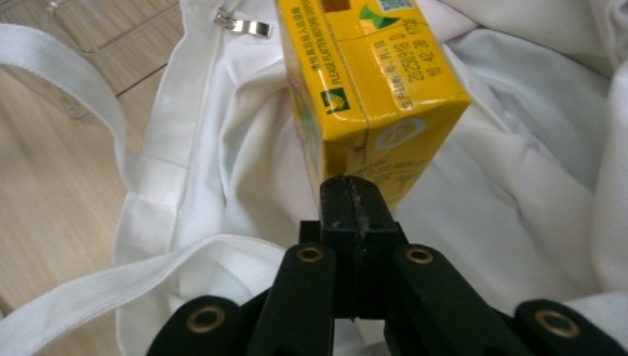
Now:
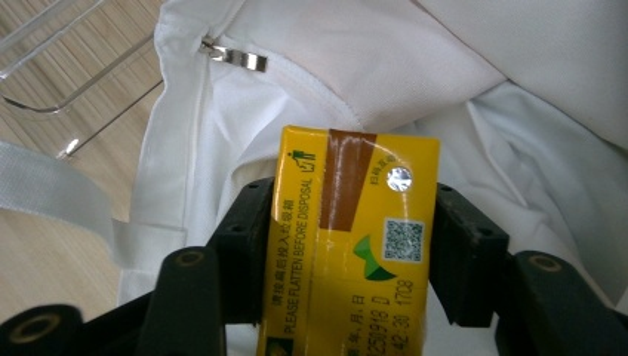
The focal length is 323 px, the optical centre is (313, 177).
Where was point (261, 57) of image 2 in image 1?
[264, 24]
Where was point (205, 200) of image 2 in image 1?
[210, 124]
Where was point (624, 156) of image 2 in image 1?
[587, 65]
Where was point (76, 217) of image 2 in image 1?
[97, 107]
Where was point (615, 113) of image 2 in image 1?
[567, 21]
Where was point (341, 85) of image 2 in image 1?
hidden
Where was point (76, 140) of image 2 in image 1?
hidden
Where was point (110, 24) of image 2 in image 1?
[144, 18]
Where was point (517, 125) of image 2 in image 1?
[493, 70]
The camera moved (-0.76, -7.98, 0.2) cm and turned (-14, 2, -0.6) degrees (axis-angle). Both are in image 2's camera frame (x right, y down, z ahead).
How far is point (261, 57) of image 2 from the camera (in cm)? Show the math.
Same point in image 1: (264, 24)
Lens distortion: small
Corrected for the turn = (264, 24) rotated by (14, -2, 0.6) degrees = (245, -90)
Shift in y = -90 - 57 = -147 px
Pixels from centre = -90 - 177 = -267 px
Depth = (focal length * move down - pixels from centre * move ahead) / shift = (323 * (-7.98) - (-267) * 0.2) / (-147) = (-2577.54 - (-53.4)) / (-147) = -2524.14 / (-147) = 17.2 cm
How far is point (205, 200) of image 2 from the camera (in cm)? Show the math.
Same point in image 1: (210, 124)
Lens distortion: small
Corrected for the turn = (210, 124) rotated by (14, -2, 0.6) degrees = (190, 35)
Shift in y = 35 - 200 = -165 px
Pixels from centre = 35 - 177 = -142 px
Depth = (focal length * move down - pixels from centre * move ahead) / shift = (323 * (-7.98) - (-142) * 0.2) / (-165) = (-2577.54 - (-28.4)) / (-165) = -2549.14 / (-165) = 15.4 cm
